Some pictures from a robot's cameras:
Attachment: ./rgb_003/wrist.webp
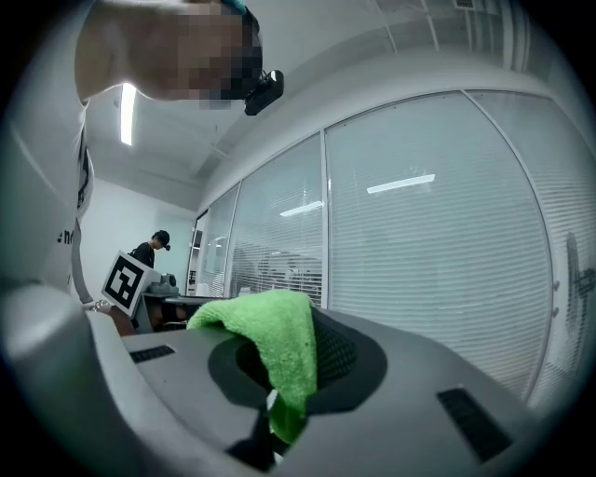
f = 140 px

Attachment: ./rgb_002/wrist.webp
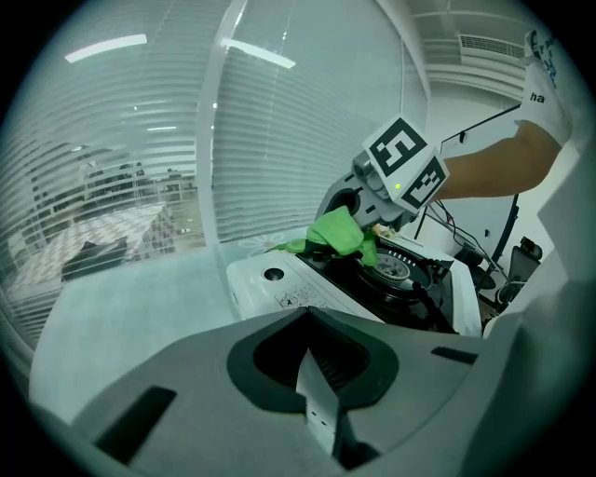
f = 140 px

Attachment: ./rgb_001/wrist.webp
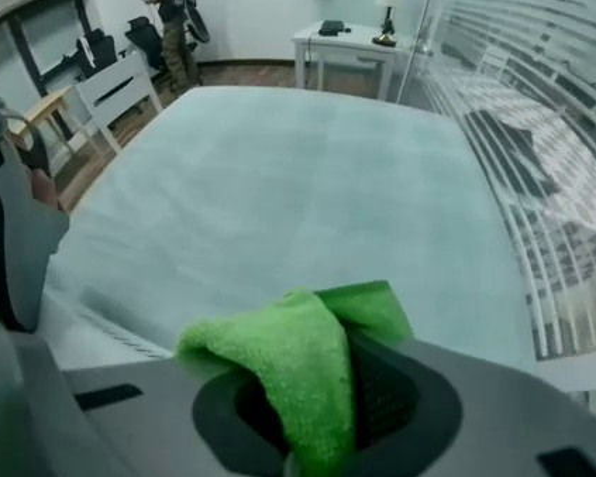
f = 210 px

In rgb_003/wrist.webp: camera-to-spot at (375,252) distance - 56.7 centimetres.
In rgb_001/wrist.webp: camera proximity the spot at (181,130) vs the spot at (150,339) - The spot at (150,339).
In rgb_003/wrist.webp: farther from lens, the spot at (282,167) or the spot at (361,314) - The spot at (282,167).
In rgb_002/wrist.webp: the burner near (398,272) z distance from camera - 18.9 centimetres.
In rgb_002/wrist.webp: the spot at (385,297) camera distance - 14.2 centimetres.
